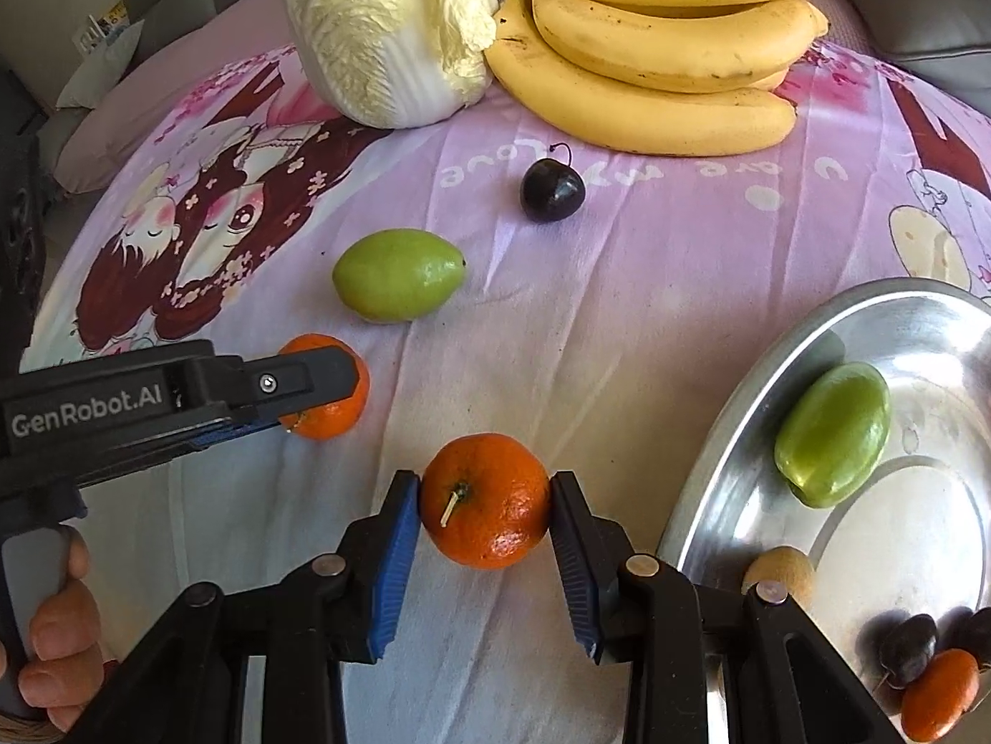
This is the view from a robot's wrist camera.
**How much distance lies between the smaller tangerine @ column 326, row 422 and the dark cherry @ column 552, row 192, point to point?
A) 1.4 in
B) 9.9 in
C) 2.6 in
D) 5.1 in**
D)

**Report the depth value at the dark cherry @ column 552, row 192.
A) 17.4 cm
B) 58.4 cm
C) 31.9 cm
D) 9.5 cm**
A)

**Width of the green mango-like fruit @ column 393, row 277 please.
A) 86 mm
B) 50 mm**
B)

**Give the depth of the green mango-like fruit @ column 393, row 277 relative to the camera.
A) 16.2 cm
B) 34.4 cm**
A)

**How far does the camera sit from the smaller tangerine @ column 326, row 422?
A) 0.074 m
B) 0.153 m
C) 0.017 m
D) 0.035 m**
B)

